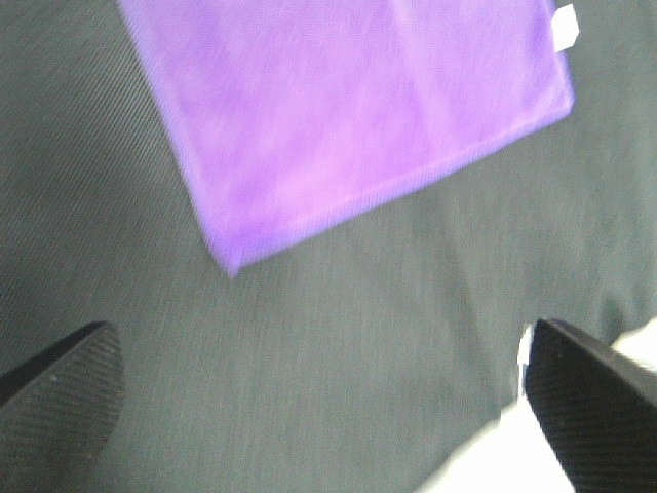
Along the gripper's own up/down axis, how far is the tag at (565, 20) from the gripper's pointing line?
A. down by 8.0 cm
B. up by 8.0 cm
B
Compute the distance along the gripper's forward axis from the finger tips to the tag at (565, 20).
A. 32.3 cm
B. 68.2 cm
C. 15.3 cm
A
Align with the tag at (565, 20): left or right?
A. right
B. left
A
